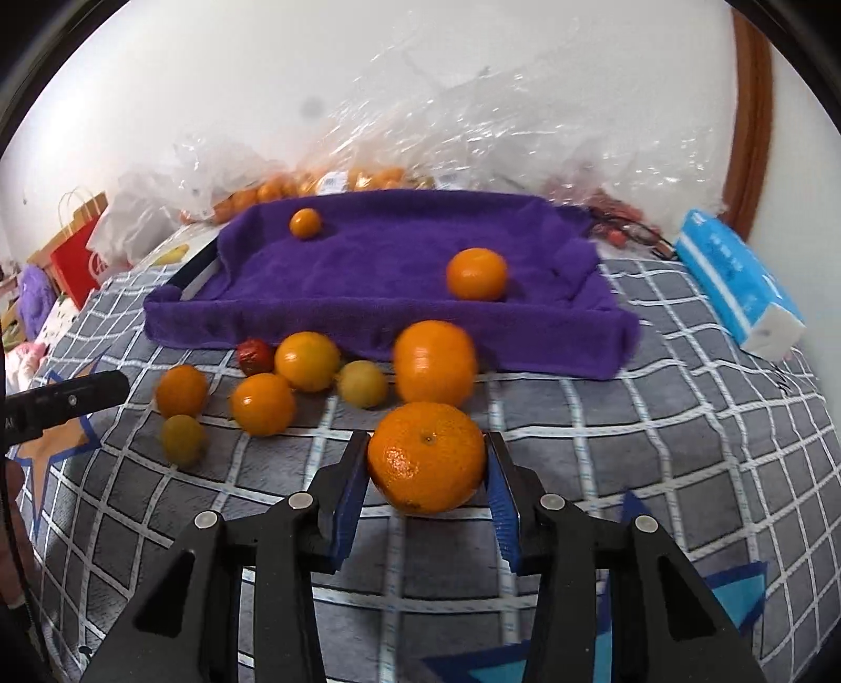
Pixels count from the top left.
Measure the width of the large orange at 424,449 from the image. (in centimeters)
3.9 cm.
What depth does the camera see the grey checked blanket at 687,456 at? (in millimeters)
120 mm.
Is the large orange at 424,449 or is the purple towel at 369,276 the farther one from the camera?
The purple towel.
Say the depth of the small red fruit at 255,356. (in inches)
6.6 in.
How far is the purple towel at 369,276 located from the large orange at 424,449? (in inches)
6.9 in.
